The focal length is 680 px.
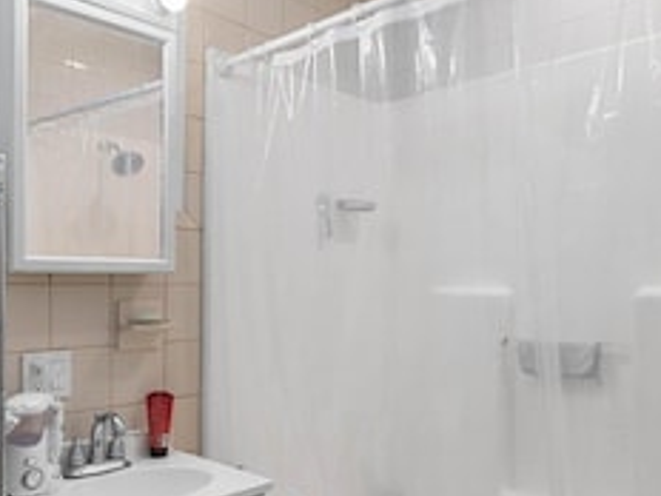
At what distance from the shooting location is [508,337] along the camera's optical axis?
144 centimetres

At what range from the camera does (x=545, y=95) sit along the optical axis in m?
1.35

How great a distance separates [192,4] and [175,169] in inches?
18.9

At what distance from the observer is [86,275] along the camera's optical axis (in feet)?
5.43

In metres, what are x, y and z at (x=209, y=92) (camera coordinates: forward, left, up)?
(1.96, 0.34, 0.43)

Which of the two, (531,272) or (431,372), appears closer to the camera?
(531,272)

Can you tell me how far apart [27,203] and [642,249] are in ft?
4.24

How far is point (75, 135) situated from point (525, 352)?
1.12m

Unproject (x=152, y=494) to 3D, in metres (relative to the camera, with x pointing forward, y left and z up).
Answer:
(1.54, 0.41, -0.58)

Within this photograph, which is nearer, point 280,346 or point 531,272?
point 531,272

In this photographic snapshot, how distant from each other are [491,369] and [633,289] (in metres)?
0.34

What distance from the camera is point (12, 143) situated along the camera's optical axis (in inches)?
57.9

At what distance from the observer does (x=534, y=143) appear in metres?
1.35

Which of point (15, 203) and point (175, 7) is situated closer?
point (15, 203)

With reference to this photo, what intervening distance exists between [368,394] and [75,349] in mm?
724

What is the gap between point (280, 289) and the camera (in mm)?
1801

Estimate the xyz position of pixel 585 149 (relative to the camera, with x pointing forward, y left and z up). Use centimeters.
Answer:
(131, -49, 18)

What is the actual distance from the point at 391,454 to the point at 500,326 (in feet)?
1.44

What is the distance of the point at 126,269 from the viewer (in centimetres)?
165

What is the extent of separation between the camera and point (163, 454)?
169cm

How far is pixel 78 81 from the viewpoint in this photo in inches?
63.1
